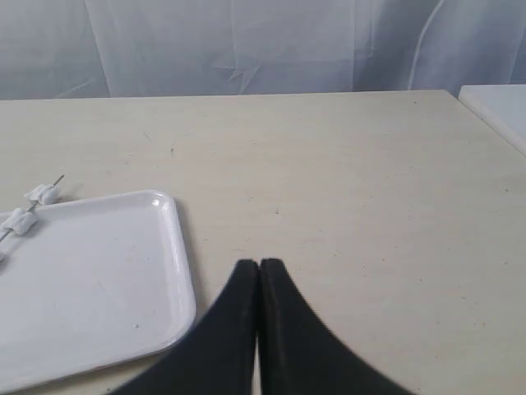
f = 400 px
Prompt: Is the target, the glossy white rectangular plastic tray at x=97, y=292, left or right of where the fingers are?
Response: Left

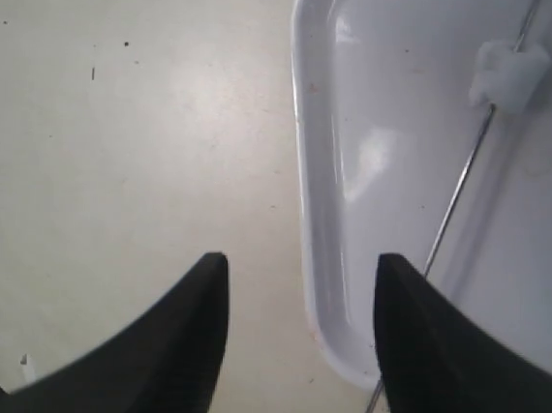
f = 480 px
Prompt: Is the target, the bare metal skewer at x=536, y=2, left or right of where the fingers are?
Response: Right

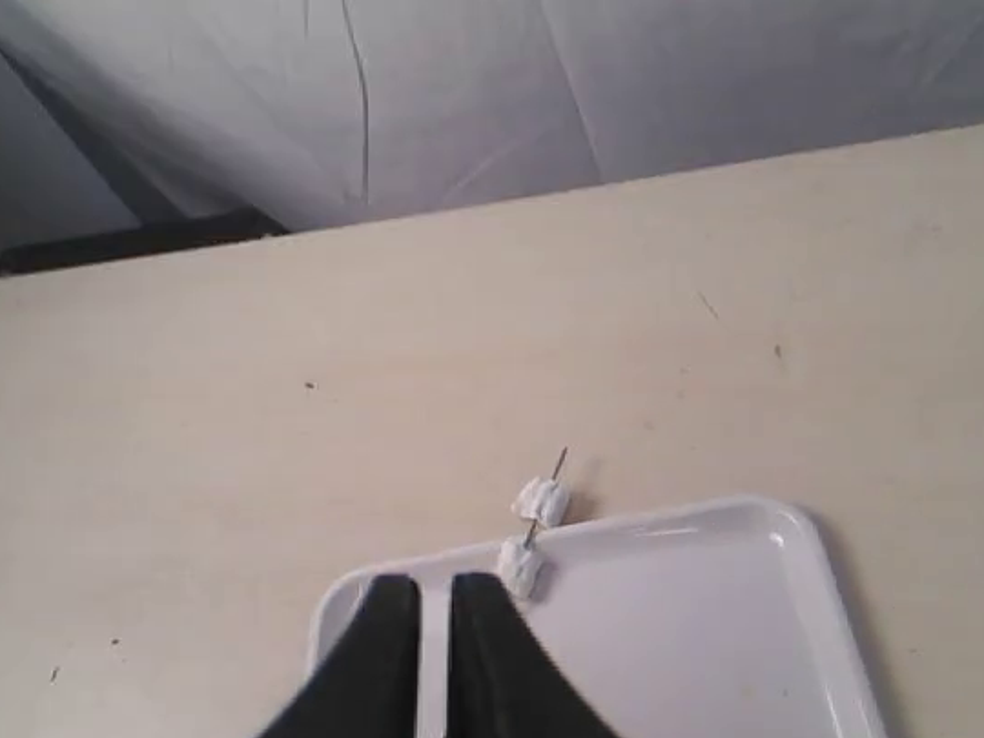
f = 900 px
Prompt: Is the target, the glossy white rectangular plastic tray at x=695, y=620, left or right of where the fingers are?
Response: Right

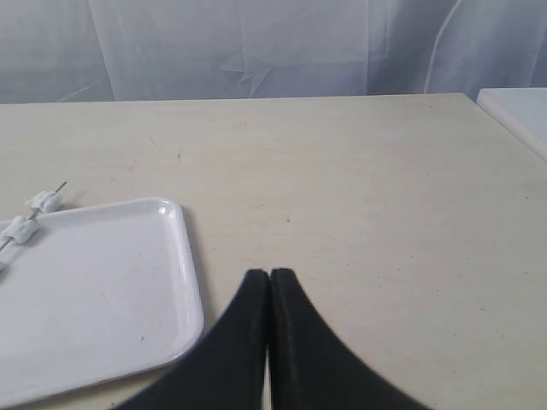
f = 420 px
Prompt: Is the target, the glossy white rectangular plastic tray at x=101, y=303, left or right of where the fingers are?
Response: Left

